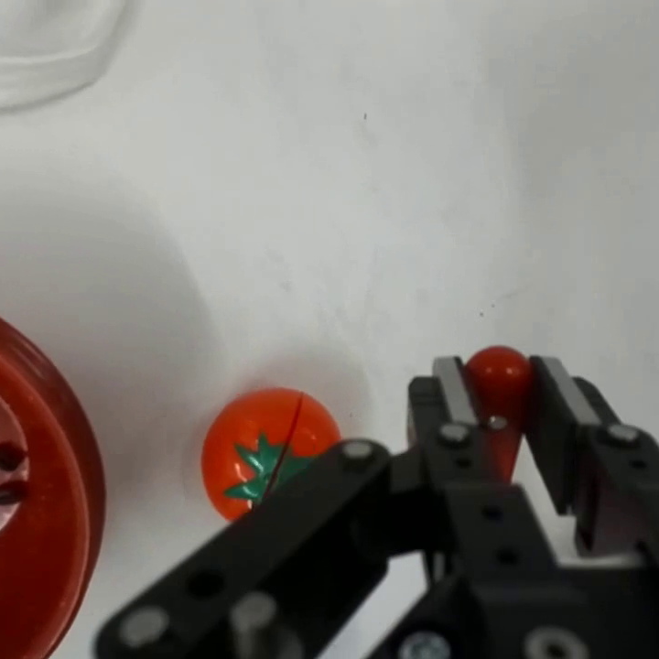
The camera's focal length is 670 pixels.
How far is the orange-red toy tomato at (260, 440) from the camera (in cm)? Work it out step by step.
Actual span ≈ 5.5 cm
Opposite edges: (205, 483), (314, 399)
Span in the image = √((314 - 205)² + (483 - 399)²) = 138 px
Depth = focal length × actual span / span in the image = 670 × 5.5 / 138 = 26.7 cm
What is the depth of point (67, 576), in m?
0.230
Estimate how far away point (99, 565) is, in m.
0.307
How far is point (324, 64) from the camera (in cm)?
27.8
